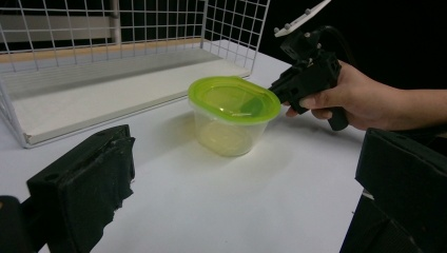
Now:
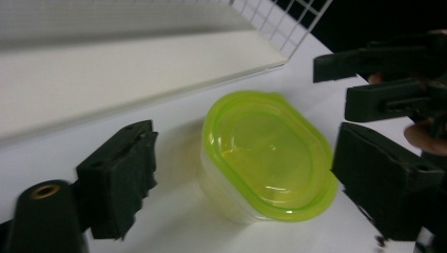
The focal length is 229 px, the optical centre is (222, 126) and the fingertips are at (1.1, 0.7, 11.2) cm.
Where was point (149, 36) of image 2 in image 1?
[146, 72]
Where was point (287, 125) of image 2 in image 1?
[243, 90]
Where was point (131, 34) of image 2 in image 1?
[134, 72]
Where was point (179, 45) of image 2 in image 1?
[168, 74]
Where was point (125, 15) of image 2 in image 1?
[128, 64]
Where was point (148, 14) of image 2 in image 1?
[143, 61]
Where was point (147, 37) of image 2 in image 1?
[145, 72]
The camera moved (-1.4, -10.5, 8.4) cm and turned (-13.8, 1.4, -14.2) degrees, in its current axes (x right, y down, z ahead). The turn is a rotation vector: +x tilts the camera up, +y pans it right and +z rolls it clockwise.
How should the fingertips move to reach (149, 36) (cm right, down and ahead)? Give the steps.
In image 1: (146, 72)
Lens distortion: small
Without the rotation = (146, 72) rotated by (13.8, -1.4, 14.2) degrees = (156, -12)
Shift in y = -12 - 36 = -48 px
Pixels from centre = -12 - 126 = -138 px
Depth = (focal length * move down - pixels from centre * move ahead) / shift = (229 * (-10.5) - (-138) * 8.4) / (-48) = (-2404.5 - (-1159.2)) / (-48) = -1245.3 / (-48) = 25.9 cm
Right of the camera = (x - centre x) * depth / focal length = (149 - 222) * 25.9 / 229 = -8.3 cm
Down from the camera = (y - centre y) * depth / focal length = (36 - 126) * 25.9 / 229 = -10.2 cm
Offset = (right, down, depth) - fingertips = (-8.3, -10.2, 25.9) - (1.1, 0.7, 11.2) = (-9.4, -10.9, 14.7) cm
Is that point where the fingertips would close? no
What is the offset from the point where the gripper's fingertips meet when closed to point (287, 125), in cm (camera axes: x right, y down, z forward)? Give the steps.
In image 1: (243, 90)
Lens distortion: small
Without the rotation = (243, 90) rotated by (13.8, -1.4, 14.2) degrees = (254, 37)
Shift in y = 37 - 125 = -88 px
Pixels from centre = 37 - 126 = -89 px
Depth = (focal length * move down - pixels from centre * move ahead) / shift = (229 * (-10.5) - (-89) * 8.4) / (-88) = (-2404.5 - (-747.6)) / (-88) = -1656.9 / (-88) = 18.8 cm
Right of the camera = (x - centre x) * depth / focal length = (287 - 222) * 18.8 / 229 = 5.3 cm
Down from the camera = (y - centre y) * depth / focal length = (125 - 126) * 18.8 / 229 = -0.1 cm
Offset = (right, down, depth) - fingertips = (5.3, -0.1, 18.8) - (1.1, 0.7, 11.2) = (4.2, -0.8, 7.6) cm
Is that point where the fingertips would close? no
